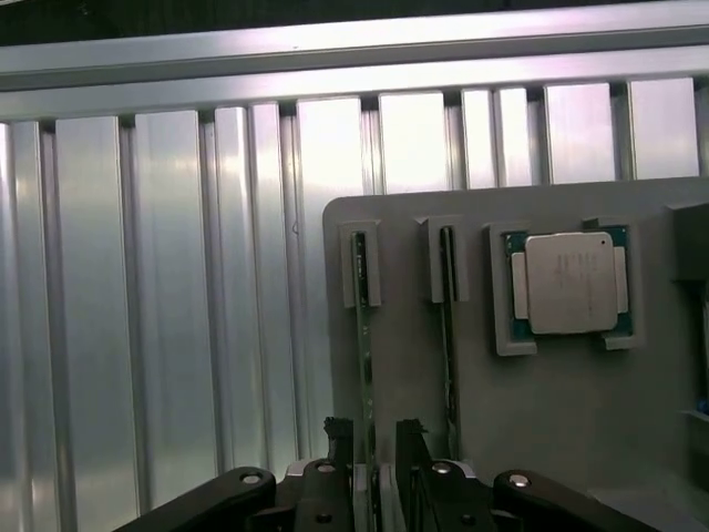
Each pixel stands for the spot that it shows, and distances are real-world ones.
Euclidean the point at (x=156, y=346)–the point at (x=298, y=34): 167 millimeters
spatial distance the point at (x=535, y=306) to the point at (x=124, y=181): 202 millimeters
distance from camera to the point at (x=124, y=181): 214 millimeters
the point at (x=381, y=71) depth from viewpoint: 212 millimeters
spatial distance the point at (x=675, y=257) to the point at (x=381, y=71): 163 millimeters
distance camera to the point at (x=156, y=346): 211 millimeters
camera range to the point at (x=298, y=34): 212 millimeters
